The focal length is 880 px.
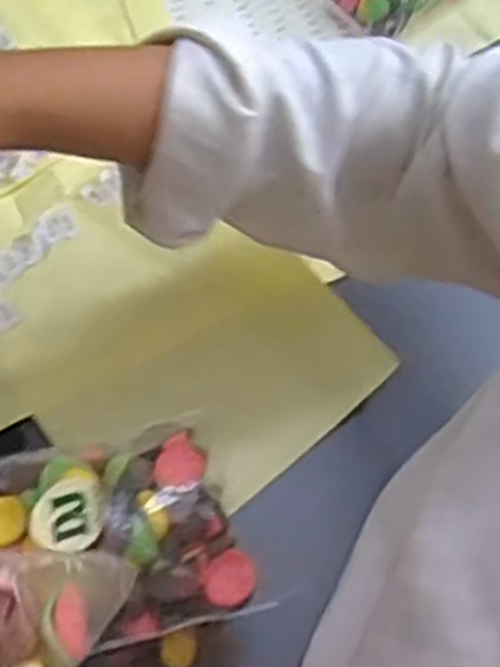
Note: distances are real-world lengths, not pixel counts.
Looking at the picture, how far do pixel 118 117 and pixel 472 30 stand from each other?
359 millimetres

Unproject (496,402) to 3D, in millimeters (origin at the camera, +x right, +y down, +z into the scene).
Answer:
(83, 22, 301)

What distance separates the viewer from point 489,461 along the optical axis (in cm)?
29.8

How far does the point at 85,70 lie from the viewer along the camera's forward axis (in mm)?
312

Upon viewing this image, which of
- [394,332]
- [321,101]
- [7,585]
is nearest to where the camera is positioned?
[7,585]

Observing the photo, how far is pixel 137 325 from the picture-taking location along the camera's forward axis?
18.64 inches

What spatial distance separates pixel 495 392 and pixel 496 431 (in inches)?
0.52

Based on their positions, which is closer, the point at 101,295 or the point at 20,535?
the point at 20,535

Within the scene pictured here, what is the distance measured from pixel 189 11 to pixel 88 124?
0.302 metres

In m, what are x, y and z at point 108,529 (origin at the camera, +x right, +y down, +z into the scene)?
(-0.055, 0.074, 0.366)

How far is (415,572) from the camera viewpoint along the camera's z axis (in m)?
0.313

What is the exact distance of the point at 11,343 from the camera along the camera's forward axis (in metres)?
0.465

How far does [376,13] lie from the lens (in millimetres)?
559

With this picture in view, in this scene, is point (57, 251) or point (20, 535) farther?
point (57, 251)

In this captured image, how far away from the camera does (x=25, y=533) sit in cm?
37.1

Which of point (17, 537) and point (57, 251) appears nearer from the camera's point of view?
point (17, 537)

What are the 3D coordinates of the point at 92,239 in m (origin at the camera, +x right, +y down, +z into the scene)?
(-0.086, -0.053, 0.486)

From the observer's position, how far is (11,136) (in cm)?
30.7

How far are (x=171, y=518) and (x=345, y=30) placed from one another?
1.162 ft

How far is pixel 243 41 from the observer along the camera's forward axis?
575 mm

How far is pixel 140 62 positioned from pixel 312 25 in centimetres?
29.4

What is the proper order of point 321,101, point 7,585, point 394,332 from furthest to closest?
point 394,332 > point 321,101 > point 7,585
